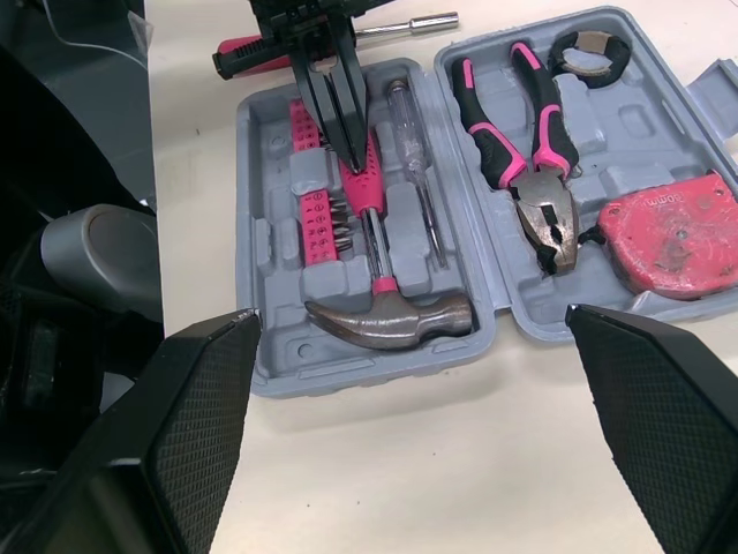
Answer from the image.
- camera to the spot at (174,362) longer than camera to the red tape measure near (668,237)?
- no
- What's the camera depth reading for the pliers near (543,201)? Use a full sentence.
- The pliers near (543,201) appears at a camera distance of 224 mm.
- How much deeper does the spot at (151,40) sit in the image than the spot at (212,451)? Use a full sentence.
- Compared with the spot at (212,451), the spot at (151,40) is farther from the lens by 312 mm.
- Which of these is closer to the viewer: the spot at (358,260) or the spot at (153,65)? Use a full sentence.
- Comparing how far the spot at (358,260) and the spot at (153,65) are from the camera, the nearer is the spot at (358,260).
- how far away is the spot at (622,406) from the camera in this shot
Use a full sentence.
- Measured from the camera, the spot at (622,406) is 81 mm away.
